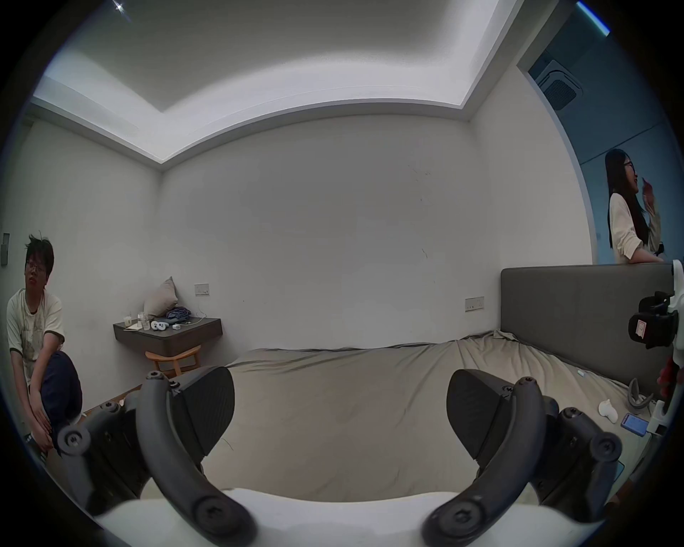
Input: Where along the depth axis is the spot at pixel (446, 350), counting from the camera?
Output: The spot at pixel (446, 350) sits about 114.3 cm away.
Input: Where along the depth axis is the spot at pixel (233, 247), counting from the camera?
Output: The spot at pixel (233, 247) sits about 145.9 cm away.
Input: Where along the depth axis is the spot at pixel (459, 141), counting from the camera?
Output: The spot at pixel (459, 141) sits about 129.9 cm away.
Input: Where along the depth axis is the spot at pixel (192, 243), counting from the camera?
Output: The spot at pixel (192, 243) sits about 149.7 cm away.
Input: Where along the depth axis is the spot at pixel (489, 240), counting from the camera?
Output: The spot at pixel (489, 240) sits about 129.3 cm away.
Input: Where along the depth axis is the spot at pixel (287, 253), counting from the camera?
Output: The spot at pixel (287, 253) sits about 142.3 cm away.
